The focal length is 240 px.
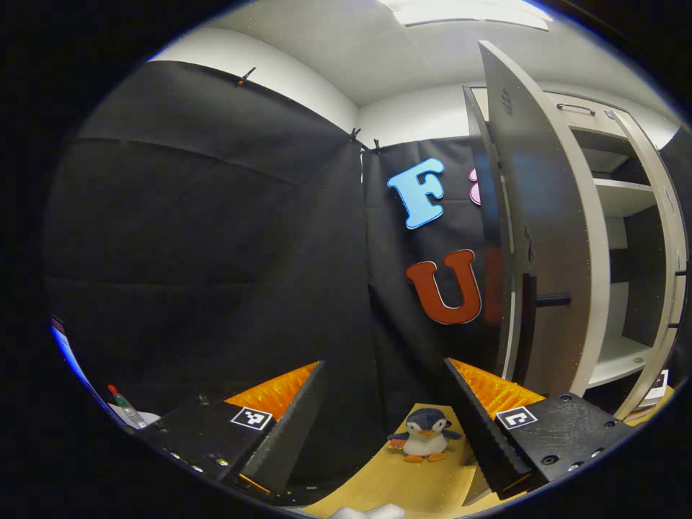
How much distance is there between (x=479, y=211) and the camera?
871mm

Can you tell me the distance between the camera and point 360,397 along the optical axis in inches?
37.11

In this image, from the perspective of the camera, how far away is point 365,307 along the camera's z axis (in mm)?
1062

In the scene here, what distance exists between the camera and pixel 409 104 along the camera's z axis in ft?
5.31

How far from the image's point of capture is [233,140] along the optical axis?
1.891 feet

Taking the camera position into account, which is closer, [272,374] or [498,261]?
[498,261]

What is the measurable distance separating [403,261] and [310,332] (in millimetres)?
552

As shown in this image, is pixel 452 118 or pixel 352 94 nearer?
pixel 452 118

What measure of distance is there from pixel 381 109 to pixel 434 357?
2.32 meters

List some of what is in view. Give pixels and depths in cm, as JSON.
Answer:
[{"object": "toy penguin", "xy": [425, 435], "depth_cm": 41.7}]

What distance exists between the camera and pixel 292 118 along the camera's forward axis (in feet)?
2.43

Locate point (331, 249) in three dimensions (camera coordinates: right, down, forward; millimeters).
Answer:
(-62, -45, 941)

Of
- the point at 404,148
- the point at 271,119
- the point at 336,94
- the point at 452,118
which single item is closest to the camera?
the point at 271,119

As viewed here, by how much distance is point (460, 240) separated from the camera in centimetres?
90.5

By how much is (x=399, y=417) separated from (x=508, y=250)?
1.22m

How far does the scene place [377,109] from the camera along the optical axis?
5.877 feet

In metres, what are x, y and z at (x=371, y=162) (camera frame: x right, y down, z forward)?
(0.123, -0.607, 1.165)

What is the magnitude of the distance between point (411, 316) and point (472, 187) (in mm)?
740
